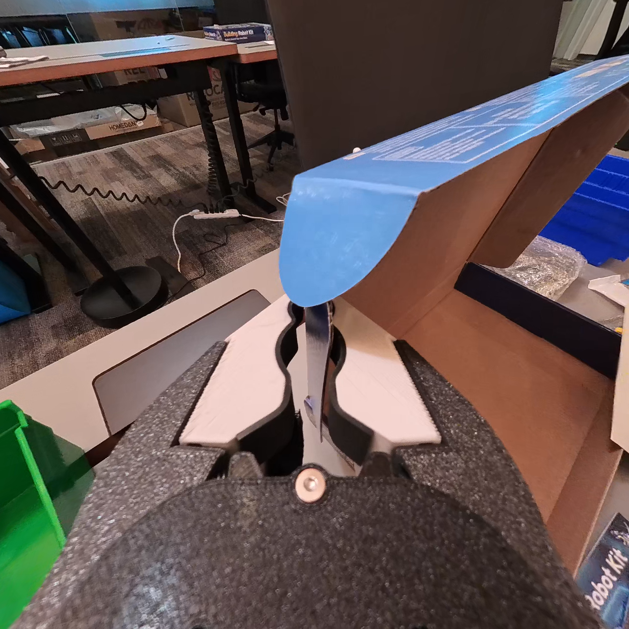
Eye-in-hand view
Prompt: How far apart are the spot at pixel x=505, y=53 and the spot at pixel x=586, y=16 in real space, point to point?
Response: Approximately 7442mm.

Prompt: How far apart are the spot at pixel x=184, y=237 and the spot at pixel x=448, y=204 in real space, point to point?
Response: Approximately 1819mm.

Prompt: How far apart are the spot at pixel x=537, y=180 and the spot at pixel x=505, y=141 in real space, point to point?
Response: Approximately 276mm.

Prompt: Tell me the distance from the viewpoint to the spot at pixel x=104, y=431.
Response: The depth is 306mm.

Prompt: Give me the range from the camera to the spot at pixel x=586, y=16.
Response: It's about 4376mm away.

